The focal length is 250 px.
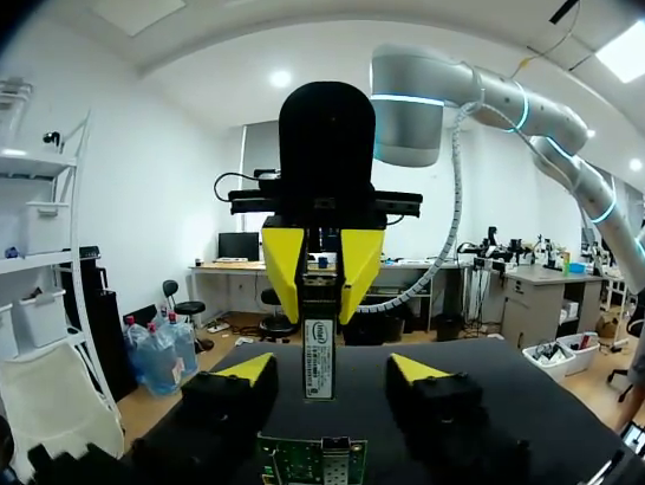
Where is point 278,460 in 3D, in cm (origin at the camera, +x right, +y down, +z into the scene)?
(-2.9, 13.2, 10.7)

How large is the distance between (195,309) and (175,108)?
2084mm

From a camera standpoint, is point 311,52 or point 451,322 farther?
point 451,322

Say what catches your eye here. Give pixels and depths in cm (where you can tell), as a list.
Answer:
- optical module [319,359]: 9.4 cm
- network card [316,480]

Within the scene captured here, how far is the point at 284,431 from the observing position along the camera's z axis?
26.7 cm

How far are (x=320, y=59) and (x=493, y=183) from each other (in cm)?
248.8

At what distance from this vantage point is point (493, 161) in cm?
257.0

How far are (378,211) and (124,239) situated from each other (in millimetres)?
2222

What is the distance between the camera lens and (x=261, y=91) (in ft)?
7.401

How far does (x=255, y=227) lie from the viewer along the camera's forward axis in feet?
10.523

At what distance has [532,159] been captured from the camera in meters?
2.403

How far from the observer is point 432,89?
23.3 cm

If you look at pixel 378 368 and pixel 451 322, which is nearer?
pixel 378 368

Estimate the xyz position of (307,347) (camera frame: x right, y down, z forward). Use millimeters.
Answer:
(-6, 42, 95)

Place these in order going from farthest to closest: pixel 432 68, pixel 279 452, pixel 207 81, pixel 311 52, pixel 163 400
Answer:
pixel 207 81 → pixel 311 52 → pixel 163 400 → pixel 432 68 → pixel 279 452

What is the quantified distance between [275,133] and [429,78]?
10.525 ft

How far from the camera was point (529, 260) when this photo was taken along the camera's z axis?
2.105 meters

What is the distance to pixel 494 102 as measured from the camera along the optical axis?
0.742ft
